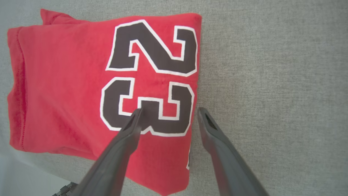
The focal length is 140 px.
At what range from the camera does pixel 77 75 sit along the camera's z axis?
13.3 centimetres

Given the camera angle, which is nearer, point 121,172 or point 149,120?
point 121,172

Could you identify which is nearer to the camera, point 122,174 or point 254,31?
point 122,174

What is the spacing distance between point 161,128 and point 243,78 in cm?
8.9

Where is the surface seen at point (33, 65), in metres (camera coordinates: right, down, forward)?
(-0.162, -0.038, 0.153)

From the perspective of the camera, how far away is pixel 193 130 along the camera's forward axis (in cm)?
13.5

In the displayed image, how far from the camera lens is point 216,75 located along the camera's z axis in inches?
5.29

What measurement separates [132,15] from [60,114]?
0.141m

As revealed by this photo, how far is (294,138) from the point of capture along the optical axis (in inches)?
4.41

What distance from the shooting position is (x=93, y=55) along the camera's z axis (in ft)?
0.434

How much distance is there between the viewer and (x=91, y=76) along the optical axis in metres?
0.129

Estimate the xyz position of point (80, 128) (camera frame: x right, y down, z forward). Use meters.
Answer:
(-0.095, 0.030, 0.135)

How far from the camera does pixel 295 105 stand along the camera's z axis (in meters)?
0.114

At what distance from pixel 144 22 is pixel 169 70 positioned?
5.0cm

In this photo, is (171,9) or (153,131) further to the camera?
(171,9)

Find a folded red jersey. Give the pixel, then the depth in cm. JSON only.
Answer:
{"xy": [61, 89], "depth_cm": 13.7}

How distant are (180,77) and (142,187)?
0.435ft

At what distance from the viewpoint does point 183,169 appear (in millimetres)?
117
